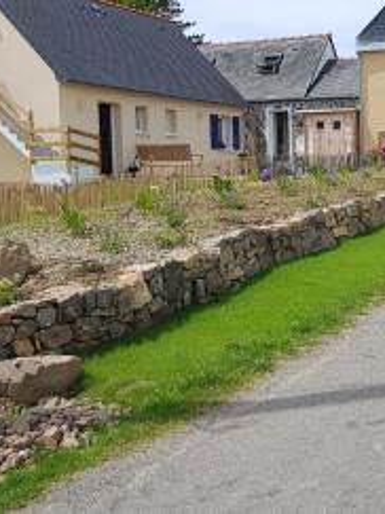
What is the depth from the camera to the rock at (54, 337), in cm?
908.6
